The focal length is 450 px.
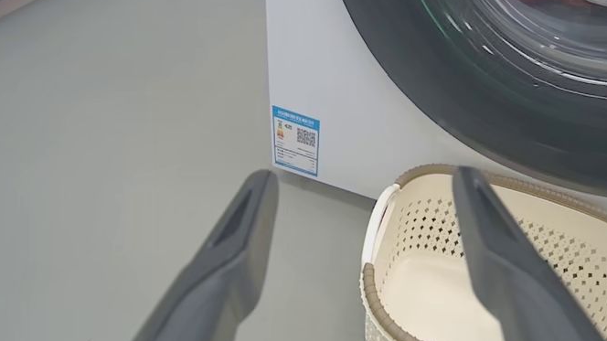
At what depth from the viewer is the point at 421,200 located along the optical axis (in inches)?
20.11

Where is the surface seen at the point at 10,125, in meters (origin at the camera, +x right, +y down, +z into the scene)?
(-0.377, -0.060, 0.619)

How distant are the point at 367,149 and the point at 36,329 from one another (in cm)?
38.9

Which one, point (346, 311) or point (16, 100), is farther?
point (16, 100)

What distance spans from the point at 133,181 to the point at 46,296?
15.8 centimetres

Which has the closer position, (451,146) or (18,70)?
(451,146)

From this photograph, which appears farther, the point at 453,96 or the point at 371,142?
the point at 371,142

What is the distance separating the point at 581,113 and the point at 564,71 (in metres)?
0.041

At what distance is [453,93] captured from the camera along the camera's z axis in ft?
1.334

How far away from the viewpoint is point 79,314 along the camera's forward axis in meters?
0.481

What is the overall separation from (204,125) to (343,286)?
30.4 centimetres

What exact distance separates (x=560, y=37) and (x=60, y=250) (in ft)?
1.817

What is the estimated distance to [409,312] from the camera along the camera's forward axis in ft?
1.677

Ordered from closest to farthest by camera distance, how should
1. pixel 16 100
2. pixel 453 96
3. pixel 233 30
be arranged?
1. pixel 453 96
2. pixel 16 100
3. pixel 233 30

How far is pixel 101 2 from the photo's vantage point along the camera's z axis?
82.1cm

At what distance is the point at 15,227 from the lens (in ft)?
1.747

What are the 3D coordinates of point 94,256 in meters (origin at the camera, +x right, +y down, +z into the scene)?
(-0.223, 0.092, 0.522)

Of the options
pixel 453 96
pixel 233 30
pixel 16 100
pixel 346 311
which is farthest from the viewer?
pixel 233 30

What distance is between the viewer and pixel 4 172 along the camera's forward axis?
1.884 feet

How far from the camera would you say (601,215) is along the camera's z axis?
0.447 m

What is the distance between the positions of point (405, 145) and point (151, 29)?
0.511m

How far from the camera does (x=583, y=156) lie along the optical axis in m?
0.373

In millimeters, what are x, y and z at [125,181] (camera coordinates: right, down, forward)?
(-217, 12, 588)
